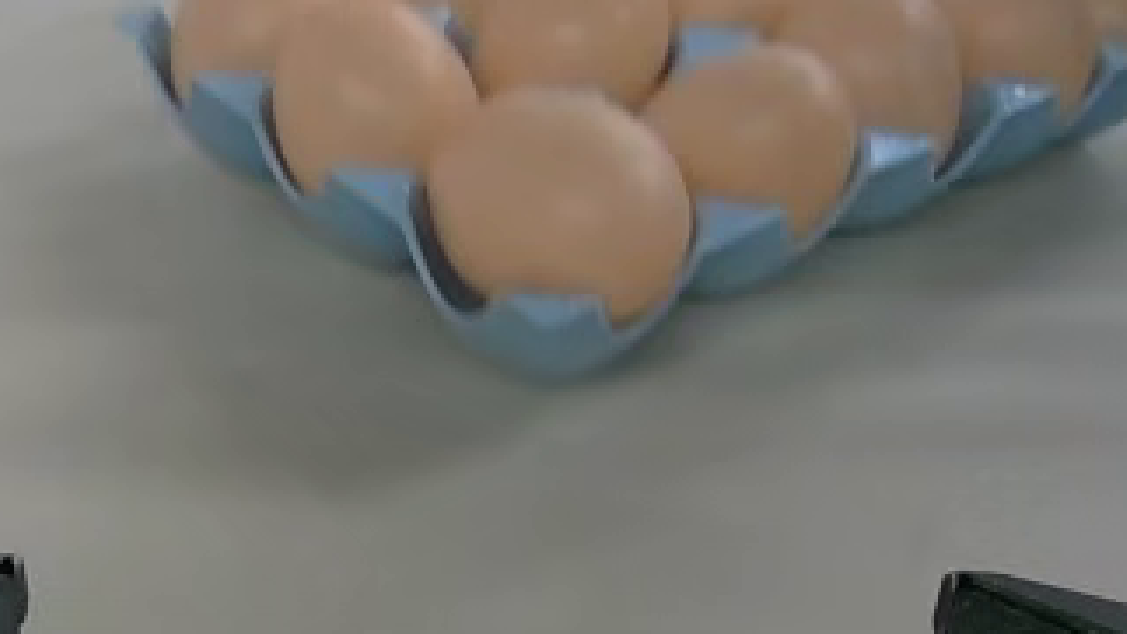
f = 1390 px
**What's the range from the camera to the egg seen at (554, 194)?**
I'd say 234 mm.

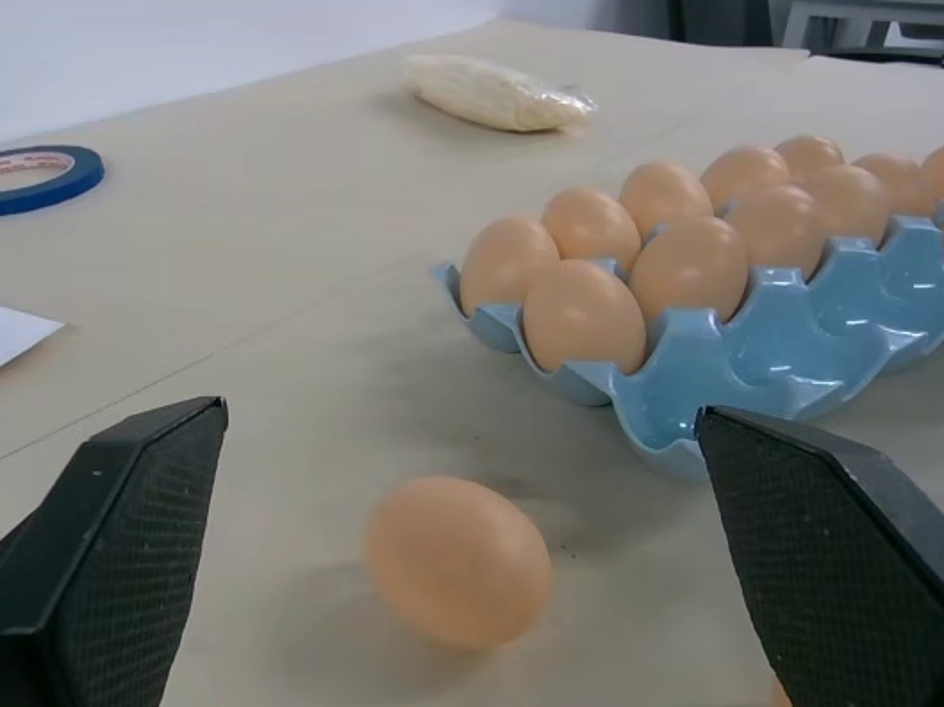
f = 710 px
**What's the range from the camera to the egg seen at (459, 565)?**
I'd say 158 mm.

